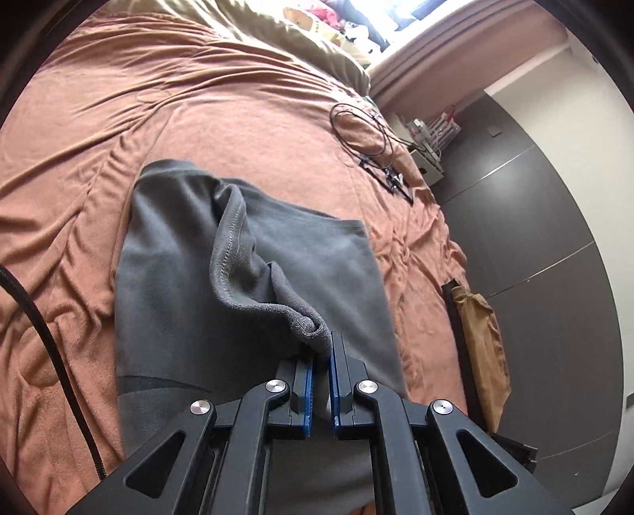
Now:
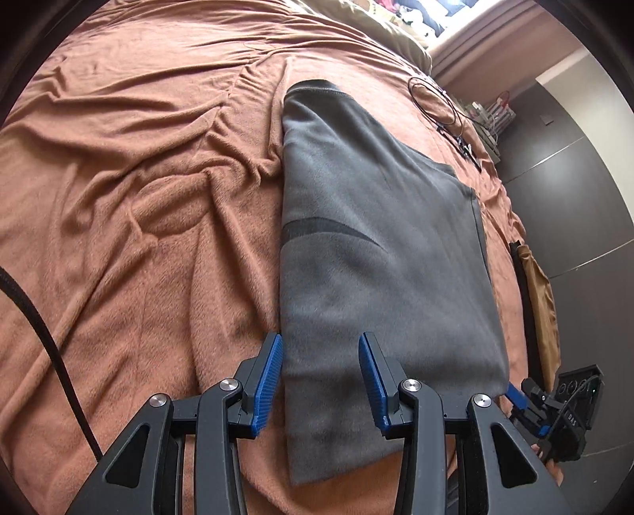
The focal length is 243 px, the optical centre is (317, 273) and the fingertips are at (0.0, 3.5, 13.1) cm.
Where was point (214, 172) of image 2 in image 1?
[61, 325]
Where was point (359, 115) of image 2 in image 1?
[205, 200]
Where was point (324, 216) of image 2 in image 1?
[136, 373]
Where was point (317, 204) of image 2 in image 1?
[130, 360]
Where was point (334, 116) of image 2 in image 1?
[175, 207]
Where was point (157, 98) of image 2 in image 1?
[25, 213]
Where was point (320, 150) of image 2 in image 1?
[145, 273]
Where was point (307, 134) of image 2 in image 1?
[133, 253]
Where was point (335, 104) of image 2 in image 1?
[177, 190]
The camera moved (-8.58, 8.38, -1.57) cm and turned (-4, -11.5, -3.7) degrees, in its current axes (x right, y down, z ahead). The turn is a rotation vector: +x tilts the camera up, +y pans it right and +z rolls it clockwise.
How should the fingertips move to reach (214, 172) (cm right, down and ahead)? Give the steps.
Match in image 1: (61, 325)
Lens distortion: too large to triangulate
Depth ≈ 14.1 cm
Right of the camera ≈ -6.8 cm
Down from the camera ≈ -6.7 cm
From the fingertips = (right, down, depth) - fingertips = (-6.8, -6.7, 14.1) - (0.0, 3.5, 13.1) = (-6.8, -10.2, 1.0) cm
Between the fingers? no
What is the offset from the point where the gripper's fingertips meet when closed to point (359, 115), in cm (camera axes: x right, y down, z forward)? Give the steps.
Match in image 1: (205, 200)
Lens distortion: too large to triangulate
Depth ≈ 21.5 cm
Right of the camera ≈ 4.5 cm
Down from the camera ≈ -16.7 cm
From the fingertips = (right, down, depth) - fingertips = (4.5, -16.7, 21.5) - (0.0, 3.5, 13.1) = (4.5, -20.2, 8.4) cm
Between the fingers? no
